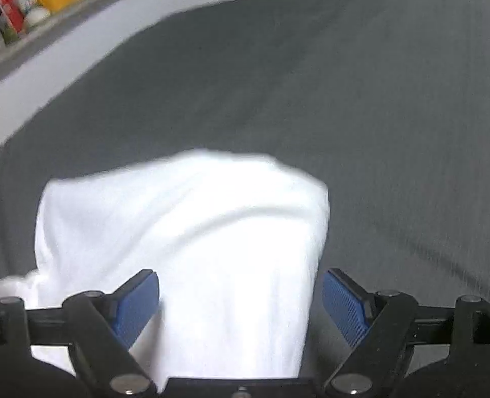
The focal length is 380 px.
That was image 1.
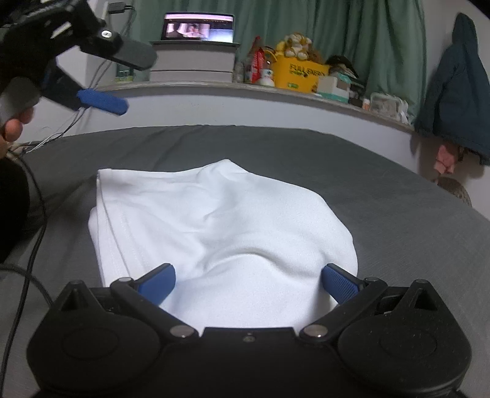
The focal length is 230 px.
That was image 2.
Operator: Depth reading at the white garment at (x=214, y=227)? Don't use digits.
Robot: Six inches
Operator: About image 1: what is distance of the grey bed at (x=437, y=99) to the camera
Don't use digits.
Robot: Eleven inches
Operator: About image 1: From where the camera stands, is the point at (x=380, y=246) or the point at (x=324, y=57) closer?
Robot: The point at (x=380, y=246)
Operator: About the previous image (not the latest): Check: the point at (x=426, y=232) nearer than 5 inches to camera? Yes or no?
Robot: No
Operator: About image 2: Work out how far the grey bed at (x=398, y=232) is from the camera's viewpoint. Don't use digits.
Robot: Nine inches
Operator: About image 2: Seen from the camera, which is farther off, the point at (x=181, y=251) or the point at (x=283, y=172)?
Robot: The point at (x=283, y=172)
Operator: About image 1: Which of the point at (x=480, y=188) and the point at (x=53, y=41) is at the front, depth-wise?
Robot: The point at (x=480, y=188)
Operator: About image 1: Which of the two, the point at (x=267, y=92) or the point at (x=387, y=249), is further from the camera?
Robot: The point at (x=267, y=92)
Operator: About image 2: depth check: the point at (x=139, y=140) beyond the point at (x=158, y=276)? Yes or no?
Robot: Yes
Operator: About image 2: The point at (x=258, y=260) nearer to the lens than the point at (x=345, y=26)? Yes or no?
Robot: Yes
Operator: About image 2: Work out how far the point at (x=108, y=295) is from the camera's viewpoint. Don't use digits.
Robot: Three inches
